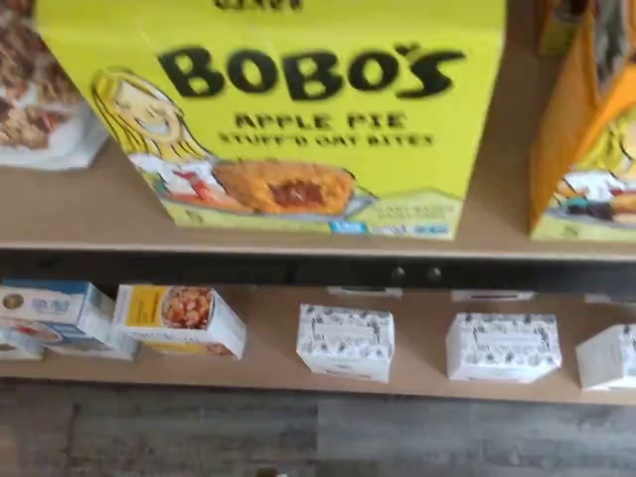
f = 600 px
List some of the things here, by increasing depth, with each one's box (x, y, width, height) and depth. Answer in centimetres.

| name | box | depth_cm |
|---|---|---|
| yellow Bobo's box | [37, 0, 468, 238] | 22.7 |
| orange box | [531, 0, 105, 241] | 24.3 |
| orange box | [538, 0, 49, 56] | 31.8 |
| granola bag | [0, 0, 107, 170] | 32.3 |
| white patterned box | [446, 313, 115, 70] | 75.5 |
| white patterned box | [297, 304, 98, 79] | 78.3 |
| white and yellow box | [576, 325, 60, 65] | 79.3 |
| white and yellow box | [115, 285, 131, 74] | 79.5 |
| blue and white box | [0, 280, 137, 80] | 81.4 |
| white and yellow box | [0, 326, 44, 34] | 91.5 |

